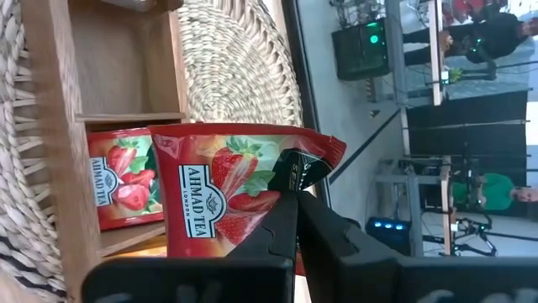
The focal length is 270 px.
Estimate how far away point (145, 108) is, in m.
0.216
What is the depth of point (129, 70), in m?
0.208
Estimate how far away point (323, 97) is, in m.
2.409
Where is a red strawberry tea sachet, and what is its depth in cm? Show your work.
Position in the image: (122, 156)
Endpoints: (119, 131), (131, 224)
Size in pixels = sqrt((131 - 119)^2 + (224 - 131)^2) = 94 px
Physical size ≈ 6.3 cm
Distance = focal length * physical size / size in pixels = 270 * 6.3 / 94 = 18.1 cm
